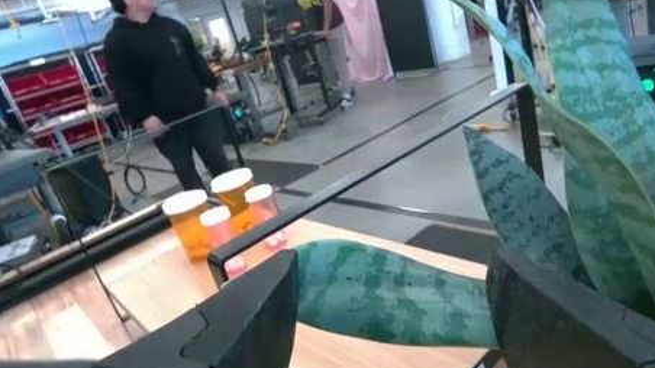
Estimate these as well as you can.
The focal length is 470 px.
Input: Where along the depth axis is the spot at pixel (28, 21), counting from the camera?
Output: 4.47 m
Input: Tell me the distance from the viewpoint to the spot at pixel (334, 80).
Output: 5.12 m
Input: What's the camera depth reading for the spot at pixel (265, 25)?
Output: 4.81 m
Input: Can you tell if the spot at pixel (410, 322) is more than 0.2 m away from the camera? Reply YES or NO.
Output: NO
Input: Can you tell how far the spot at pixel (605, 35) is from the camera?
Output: 0.17 m
